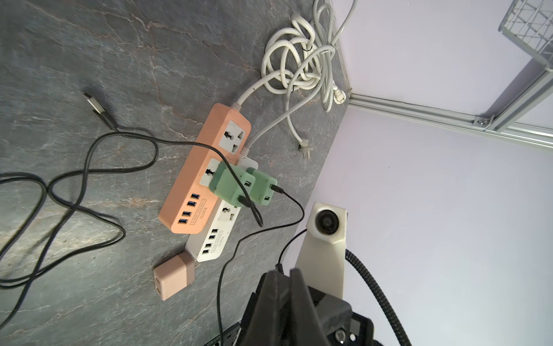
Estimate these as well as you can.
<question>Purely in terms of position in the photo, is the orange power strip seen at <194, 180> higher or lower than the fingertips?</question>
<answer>higher</answer>
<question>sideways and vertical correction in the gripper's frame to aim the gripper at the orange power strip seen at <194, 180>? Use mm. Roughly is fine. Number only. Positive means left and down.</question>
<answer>(101, 26)</answer>
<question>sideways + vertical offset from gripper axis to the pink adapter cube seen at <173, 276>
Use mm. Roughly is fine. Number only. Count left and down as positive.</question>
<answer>(141, 147)</answer>
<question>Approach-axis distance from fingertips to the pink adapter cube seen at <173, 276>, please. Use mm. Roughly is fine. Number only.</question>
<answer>111</answer>
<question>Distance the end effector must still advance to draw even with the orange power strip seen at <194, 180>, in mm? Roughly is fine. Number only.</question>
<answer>140</answer>
